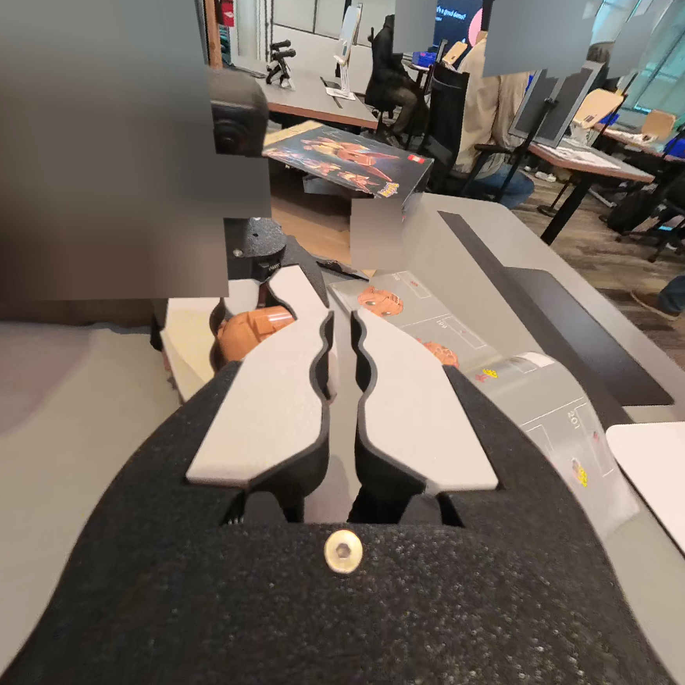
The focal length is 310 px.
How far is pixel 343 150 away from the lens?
1.694ft

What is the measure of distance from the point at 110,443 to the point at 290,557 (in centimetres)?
23.0

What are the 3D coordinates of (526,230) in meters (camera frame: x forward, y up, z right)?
(0.619, 0.227, 0.367)

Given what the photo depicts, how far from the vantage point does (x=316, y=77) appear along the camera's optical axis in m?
2.096

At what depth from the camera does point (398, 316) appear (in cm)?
36.2

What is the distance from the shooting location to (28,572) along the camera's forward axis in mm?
170

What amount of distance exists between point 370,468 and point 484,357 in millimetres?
295

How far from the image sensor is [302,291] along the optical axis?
0.199 meters

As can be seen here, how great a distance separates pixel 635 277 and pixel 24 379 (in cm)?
362.2

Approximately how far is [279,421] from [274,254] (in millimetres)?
153

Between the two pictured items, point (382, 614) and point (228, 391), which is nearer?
point (382, 614)

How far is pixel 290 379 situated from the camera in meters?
0.089

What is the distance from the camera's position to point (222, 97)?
147 millimetres

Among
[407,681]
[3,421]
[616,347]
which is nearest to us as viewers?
[407,681]

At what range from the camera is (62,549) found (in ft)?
0.586

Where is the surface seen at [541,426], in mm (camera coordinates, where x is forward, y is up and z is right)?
(242, -63, 152)

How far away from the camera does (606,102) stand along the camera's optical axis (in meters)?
2.031

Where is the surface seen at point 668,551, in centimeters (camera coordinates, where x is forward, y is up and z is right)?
(23.8, -15.4, 24.1)

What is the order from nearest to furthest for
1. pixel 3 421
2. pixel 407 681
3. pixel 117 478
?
pixel 407 681 → pixel 117 478 → pixel 3 421

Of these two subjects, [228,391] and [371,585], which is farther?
[228,391]

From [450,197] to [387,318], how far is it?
0.467 m

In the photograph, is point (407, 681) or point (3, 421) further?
point (3, 421)

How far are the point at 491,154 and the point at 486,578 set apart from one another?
2352 millimetres
